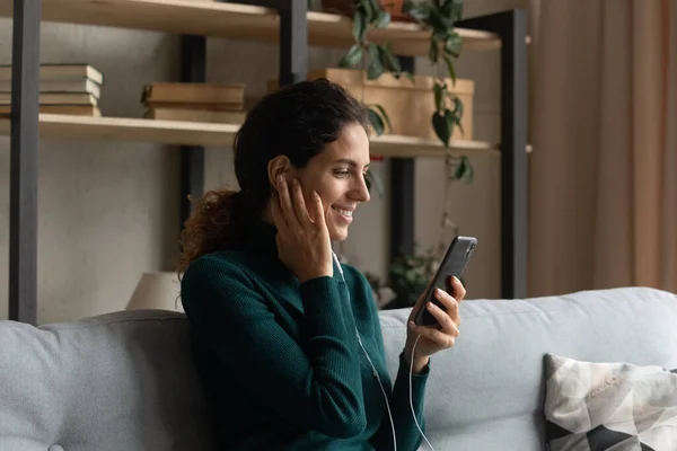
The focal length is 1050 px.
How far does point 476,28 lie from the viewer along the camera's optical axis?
3016 mm

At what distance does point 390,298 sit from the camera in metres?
3.12

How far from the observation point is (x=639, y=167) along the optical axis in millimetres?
3080

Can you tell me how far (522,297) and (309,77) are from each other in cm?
87

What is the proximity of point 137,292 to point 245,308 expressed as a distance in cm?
130

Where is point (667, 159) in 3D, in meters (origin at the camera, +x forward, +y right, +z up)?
(3.00, 0.95, 0.19)

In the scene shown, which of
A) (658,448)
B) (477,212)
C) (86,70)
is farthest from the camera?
(477,212)

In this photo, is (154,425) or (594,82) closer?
(154,425)

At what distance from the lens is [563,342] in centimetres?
205

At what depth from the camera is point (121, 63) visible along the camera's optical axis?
2912 millimetres

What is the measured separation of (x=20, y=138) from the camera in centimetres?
216

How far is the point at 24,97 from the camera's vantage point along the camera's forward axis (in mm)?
2154

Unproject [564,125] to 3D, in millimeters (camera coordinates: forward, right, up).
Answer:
(3377, 731, 323)

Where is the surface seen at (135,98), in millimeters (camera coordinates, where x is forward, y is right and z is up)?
(2922, -566, 355)

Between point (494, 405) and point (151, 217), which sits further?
point (151, 217)

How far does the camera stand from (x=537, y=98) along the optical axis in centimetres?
345

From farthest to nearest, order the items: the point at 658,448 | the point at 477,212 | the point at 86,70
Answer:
the point at 477,212 > the point at 86,70 > the point at 658,448

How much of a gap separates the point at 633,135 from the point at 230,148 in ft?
3.94

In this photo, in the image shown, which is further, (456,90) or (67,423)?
(456,90)

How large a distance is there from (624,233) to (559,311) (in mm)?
1179

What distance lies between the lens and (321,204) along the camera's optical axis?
150 cm

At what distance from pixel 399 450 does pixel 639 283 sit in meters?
1.69

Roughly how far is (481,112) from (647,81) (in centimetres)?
64
